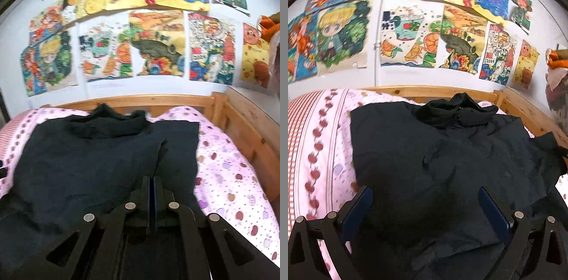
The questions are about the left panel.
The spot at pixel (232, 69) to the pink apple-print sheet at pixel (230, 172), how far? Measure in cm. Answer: 55.1 cm
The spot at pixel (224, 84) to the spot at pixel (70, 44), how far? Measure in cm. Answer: 78.7 cm
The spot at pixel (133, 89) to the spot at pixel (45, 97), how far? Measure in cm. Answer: 56.1 cm
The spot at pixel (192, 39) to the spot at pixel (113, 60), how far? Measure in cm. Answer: 37.2 cm
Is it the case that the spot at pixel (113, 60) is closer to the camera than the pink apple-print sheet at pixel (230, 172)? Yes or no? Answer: no
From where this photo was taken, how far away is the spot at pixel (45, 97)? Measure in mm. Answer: 640 mm
